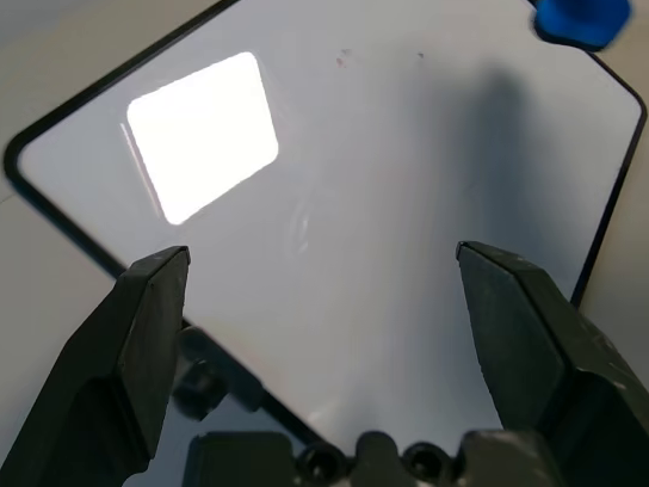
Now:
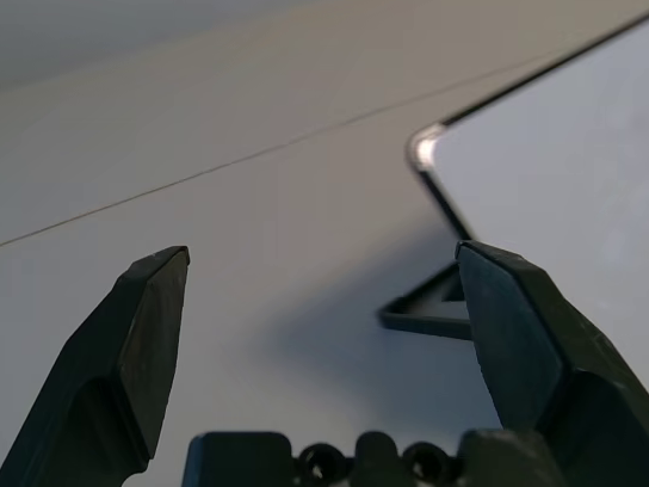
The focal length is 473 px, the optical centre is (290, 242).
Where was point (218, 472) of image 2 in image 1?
on the gripper
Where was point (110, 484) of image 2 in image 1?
on the gripper
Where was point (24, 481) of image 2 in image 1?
on the gripper
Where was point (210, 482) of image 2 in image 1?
on the gripper
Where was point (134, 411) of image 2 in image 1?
on the gripper
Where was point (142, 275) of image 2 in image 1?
on the gripper
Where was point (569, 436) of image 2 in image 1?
on the gripper
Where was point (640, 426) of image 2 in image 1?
on the gripper
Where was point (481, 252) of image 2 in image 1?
on the gripper
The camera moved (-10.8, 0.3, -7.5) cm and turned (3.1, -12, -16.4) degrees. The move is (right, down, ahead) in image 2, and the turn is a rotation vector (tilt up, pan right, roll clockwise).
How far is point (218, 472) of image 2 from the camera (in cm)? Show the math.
In image 1: it moves with the camera, so can't triangulate
Depth by eye ≈ 6.2 cm
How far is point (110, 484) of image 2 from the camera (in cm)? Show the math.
In image 1: it moves with the camera, so can't triangulate
Depth by eye ≈ 8.5 cm
